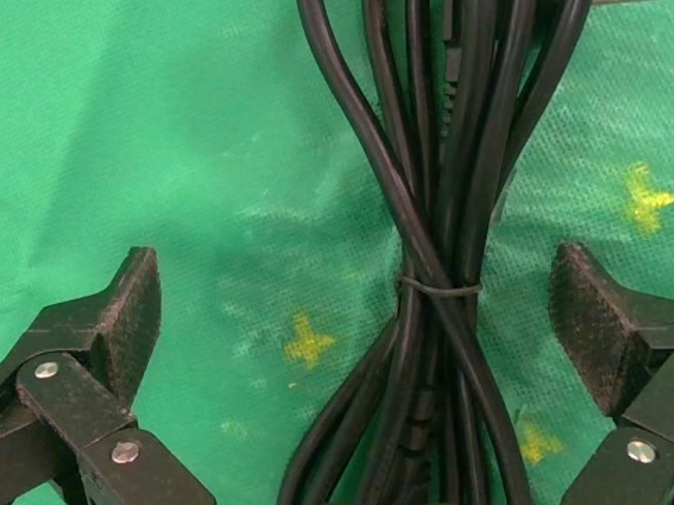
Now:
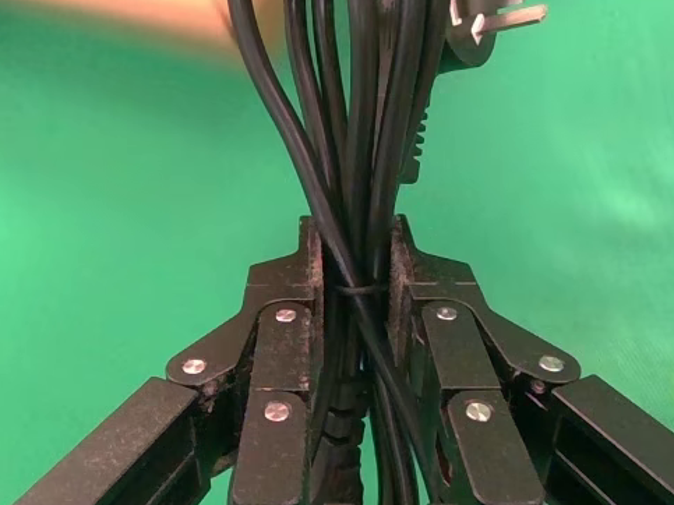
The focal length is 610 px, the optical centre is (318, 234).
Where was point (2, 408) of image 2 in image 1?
out of view
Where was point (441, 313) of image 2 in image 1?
on the gripper
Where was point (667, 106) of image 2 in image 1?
out of view
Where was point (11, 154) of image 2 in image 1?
out of view
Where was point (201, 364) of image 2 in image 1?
on the gripper
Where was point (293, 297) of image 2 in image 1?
on the gripper
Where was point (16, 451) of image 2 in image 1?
out of view
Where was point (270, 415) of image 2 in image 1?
on the gripper
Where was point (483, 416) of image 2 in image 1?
on the gripper
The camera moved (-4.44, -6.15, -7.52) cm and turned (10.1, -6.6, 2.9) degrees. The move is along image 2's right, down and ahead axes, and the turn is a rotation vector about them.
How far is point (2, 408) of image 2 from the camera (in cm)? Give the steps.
In image 1: out of view, so can't triangulate
Depth by eye ≈ 31.3 cm
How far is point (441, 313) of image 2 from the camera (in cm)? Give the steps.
In image 1: it moves with the camera, so can't triangulate
Depth by eye ≈ 12.0 cm
